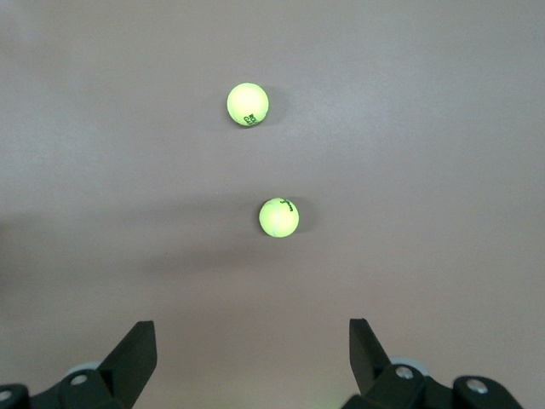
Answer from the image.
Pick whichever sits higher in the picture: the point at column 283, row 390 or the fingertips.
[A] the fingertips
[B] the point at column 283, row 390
A
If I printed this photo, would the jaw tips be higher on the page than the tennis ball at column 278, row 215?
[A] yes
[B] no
B
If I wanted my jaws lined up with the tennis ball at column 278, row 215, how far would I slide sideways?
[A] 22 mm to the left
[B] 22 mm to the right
B
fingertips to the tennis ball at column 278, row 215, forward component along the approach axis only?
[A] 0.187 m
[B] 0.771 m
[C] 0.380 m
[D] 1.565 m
C
